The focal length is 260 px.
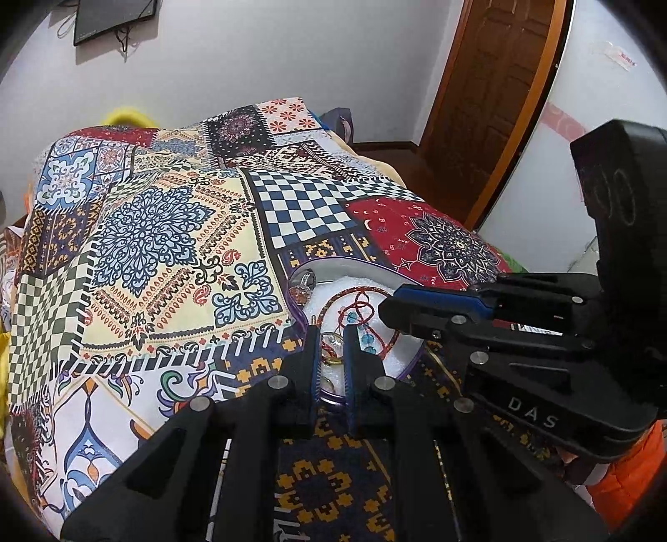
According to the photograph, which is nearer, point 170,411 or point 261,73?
point 170,411

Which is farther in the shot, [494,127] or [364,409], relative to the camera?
[494,127]

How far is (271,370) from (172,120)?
4.296 feet

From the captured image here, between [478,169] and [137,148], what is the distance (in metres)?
1.86

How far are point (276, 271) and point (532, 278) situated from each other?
18.6cm

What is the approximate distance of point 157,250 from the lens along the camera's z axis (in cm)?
17.8

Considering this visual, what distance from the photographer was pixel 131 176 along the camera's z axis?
31.5 centimetres

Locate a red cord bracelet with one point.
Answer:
(362, 304)

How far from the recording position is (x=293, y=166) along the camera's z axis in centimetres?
44.1

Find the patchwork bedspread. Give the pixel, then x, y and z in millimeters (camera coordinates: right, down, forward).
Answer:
(166, 233), at (-147, -31, 189)

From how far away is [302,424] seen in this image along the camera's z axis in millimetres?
66

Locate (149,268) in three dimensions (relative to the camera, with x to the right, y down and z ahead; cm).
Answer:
(-14.8, 0.0, 16.8)

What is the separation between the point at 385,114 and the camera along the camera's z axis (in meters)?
1.60

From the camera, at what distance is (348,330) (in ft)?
0.39

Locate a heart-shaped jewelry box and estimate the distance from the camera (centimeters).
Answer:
(354, 267), 18.0 centimeters

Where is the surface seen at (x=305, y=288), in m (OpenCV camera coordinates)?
(-0.019, 0.013, 0.173)

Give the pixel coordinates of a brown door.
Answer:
[495,91]

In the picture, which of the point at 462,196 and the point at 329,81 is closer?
the point at 329,81

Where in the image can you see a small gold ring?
(331,341)

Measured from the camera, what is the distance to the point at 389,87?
1.42 m

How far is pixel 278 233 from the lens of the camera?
231 millimetres

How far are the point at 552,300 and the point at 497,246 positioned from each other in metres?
1.18
